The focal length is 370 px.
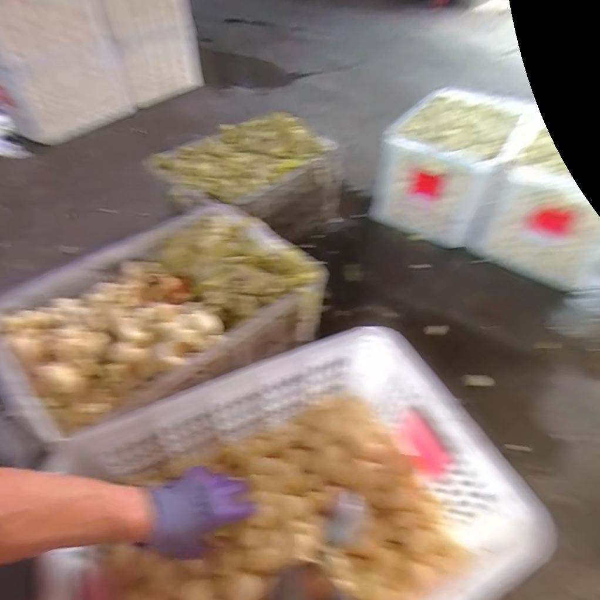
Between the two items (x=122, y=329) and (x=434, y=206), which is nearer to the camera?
(x=122, y=329)

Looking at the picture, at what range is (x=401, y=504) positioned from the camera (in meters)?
0.57

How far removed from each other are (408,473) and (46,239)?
1.27m

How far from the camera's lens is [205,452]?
0.62 meters

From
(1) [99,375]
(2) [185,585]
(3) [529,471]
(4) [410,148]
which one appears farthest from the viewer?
(4) [410,148]

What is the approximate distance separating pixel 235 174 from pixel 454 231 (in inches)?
28.82

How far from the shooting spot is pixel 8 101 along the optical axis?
1887 mm

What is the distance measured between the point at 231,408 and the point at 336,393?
7.97 inches

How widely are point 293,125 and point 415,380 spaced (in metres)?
0.94

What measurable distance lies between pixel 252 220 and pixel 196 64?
6.030 ft

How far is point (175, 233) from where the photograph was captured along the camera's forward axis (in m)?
0.81

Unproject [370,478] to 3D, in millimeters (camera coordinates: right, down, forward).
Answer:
(115, 293, 604)

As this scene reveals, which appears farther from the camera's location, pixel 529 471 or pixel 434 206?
pixel 434 206

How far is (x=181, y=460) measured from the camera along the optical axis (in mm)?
607

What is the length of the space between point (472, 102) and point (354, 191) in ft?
1.66

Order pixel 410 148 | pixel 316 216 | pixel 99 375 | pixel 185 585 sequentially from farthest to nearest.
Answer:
pixel 316 216, pixel 410 148, pixel 99 375, pixel 185 585

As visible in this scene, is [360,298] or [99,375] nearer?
[99,375]

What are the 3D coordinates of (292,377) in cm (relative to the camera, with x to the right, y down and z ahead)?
(-1.3, 12.6, 60.1)

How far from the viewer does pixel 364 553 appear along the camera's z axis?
53.1 cm

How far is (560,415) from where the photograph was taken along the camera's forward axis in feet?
2.79

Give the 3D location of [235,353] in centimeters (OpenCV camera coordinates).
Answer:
(-11.2, 9.3, 64.0)

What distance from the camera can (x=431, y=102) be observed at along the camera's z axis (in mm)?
1306

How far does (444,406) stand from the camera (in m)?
0.54
